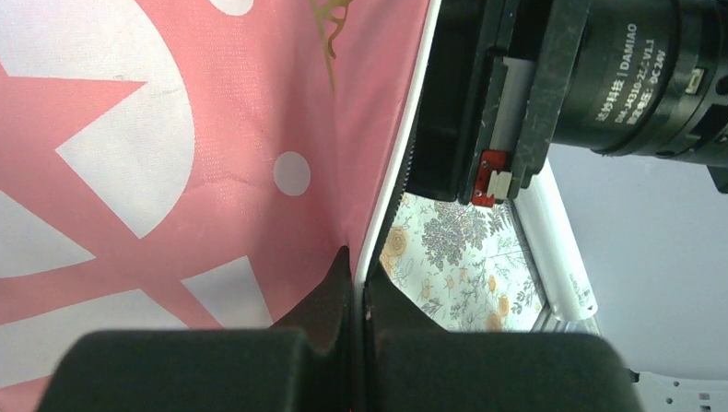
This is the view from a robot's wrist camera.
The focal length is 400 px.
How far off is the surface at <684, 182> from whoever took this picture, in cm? The camera is 58.0 centimetres from the surface at <684, 182>.
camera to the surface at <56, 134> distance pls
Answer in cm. About 18.3 centimetres.
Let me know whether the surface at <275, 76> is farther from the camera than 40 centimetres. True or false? false
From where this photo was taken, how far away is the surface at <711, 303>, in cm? Around 62.8 centimetres.
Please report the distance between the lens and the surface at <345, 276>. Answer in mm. About 113 millimetres.
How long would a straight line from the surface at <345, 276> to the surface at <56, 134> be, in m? I get 0.164 metres.
